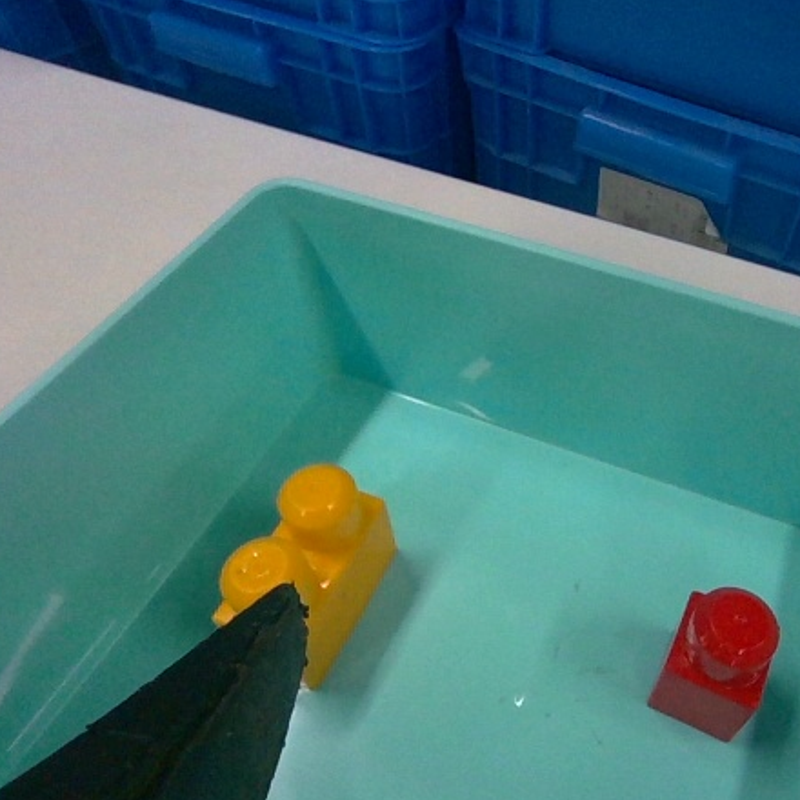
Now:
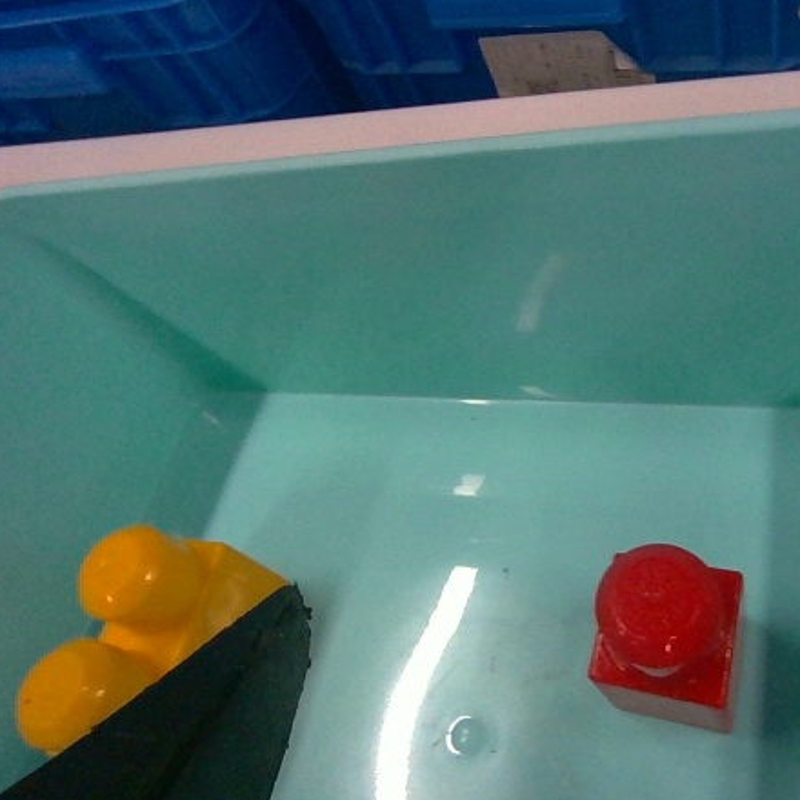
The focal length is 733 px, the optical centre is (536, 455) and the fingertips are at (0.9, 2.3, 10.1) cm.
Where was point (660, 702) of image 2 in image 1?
[703, 701]
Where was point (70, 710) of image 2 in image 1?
[272, 587]
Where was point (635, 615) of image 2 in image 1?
[726, 628]
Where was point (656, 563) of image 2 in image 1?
[743, 599]
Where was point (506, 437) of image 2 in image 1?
[585, 485]
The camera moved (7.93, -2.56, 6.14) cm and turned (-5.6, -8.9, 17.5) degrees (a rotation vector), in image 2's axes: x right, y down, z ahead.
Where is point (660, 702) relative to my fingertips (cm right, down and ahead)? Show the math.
Same point in image 1: (703, 701)
Lens distortion: small
Without the rotation = (703, 701) rotated by (5.6, 8.9, -17.5) degrees = (880, 556)
Shift in x = 880 - 660 = 220 px
Pixels from centre = 880 - 536 = 344 px
Depth = (focal length * move right - pixels from centre * move ahead) / shift = (733 * 7.93 - 344 * 6.14) / 220 = (5812.69 - 2112.16) / 220 = 3700.53 / 220 = 16.8 cm
Right of the camera = (x - centre x) * depth / focal length = (660 - 536) * 16.8 / 733 = 2.8 cm
Down from the camera = (y - centre y) * depth / focal length = (702 - 455) * 16.8 / 733 = 5.7 cm
Offset = (right, down, depth) - fingertips = (2.8, 5.7, 16.8) - (0.9, 2.3, 10.1) = (1.9, 3.4, 6.7) cm
Is that point where the fingertips would close? no
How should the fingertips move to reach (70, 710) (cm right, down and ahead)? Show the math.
Same point in image 1: (272, 587)
Lens distortion: small
Without the rotation = (272, 587) rotated by (5.6, 8.9, -17.5) degrees = (434, 564)
Shift in x = 434 - 70 = 364 px
Pixels from centre = 434 - 536 = -102 px
Depth = (focal length * move right - pixels from centre * move ahead) / shift = (733 * 7.93 - (-102) * 6.14) / 364 = (5812.69 - (-626.28)) / 364 = 6438.97 / 364 = 17.7 cm
Right of the camera = (x - centre x) * depth / focal length = (70 - 536) * 17.7 / 733 = -11.3 cm
Down from the camera = (y - centre y) * depth / focal length = (710 - 455) * 17.7 / 733 = 6.2 cm
Offset = (right, down, depth) - fingertips = (-11.3, 6.2, 17.7) - (0.9, 2.3, 10.1) = (-12.2, 3.9, 7.6) cm
Is that point where the fingertips would close? no
